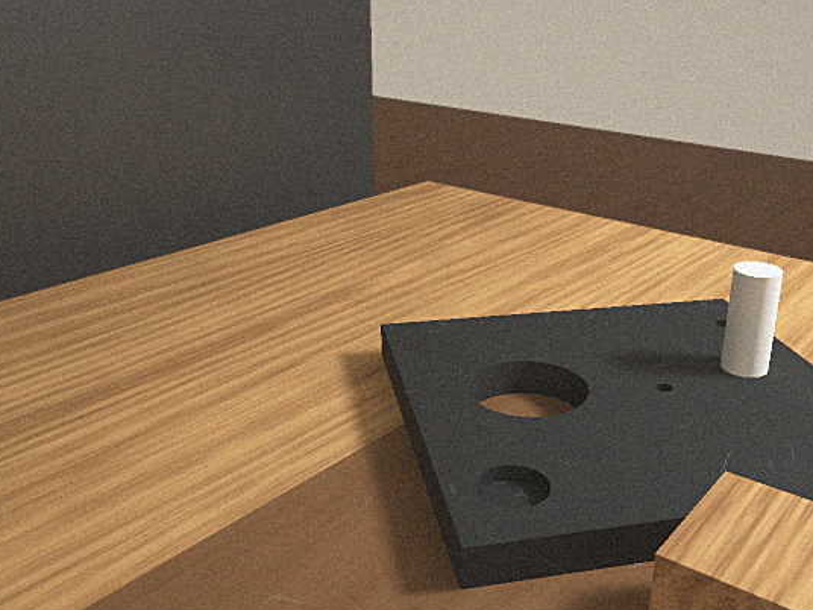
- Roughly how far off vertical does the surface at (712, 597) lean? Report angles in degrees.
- ~0 degrees.
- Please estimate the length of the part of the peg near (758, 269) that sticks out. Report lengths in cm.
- ~4.7 centimeters.
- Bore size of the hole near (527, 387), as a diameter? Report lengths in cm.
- ~5.2 centimeters.
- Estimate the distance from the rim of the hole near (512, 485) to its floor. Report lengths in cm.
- ~0.6 centimeters.
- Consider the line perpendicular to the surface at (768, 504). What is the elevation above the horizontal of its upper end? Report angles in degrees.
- ~90 degrees.
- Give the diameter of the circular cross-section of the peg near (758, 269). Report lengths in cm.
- ~2.1 centimeters.
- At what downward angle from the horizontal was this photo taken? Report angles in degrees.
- ~22 degrees.
